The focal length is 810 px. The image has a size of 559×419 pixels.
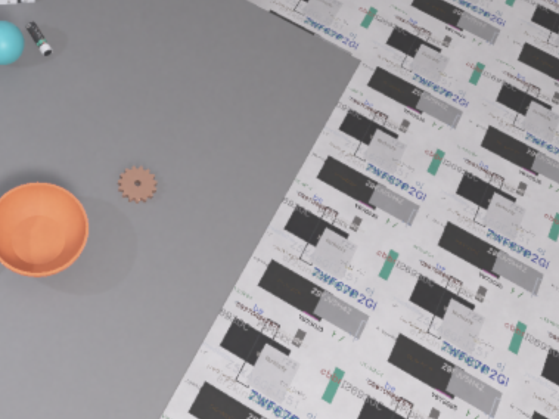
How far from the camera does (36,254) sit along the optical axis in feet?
2.98

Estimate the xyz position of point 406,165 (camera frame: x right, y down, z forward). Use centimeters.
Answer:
(30.5, -10.7, 202.6)

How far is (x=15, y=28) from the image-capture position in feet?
3.20

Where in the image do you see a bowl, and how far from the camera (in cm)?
[37,229], 92.1 cm

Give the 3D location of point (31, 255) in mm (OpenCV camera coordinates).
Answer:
(-284, 55, 906)

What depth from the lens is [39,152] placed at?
0.97 metres

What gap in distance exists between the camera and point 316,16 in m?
2.16

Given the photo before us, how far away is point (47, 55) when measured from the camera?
1.02m

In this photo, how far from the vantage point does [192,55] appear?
1083 mm

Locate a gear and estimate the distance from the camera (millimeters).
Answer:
(133,189), 969 millimeters

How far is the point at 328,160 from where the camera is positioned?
1.98 metres

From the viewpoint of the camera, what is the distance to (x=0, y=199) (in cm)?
88.7
